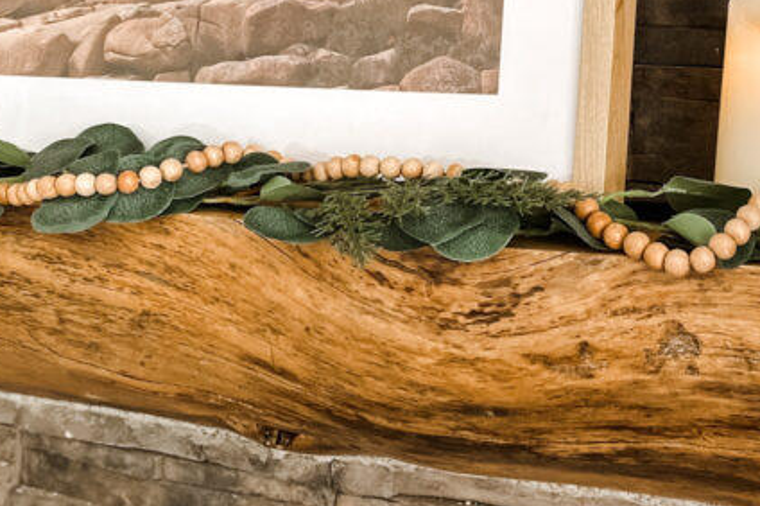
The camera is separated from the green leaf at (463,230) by 782 millimeters.
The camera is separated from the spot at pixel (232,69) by 969 millimeters.
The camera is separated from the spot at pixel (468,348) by 797 millimeters.
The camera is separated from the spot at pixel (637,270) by 758 millimeters.
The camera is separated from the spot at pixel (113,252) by 881 millimeters.
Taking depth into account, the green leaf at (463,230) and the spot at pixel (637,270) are 92 millimeters apart.
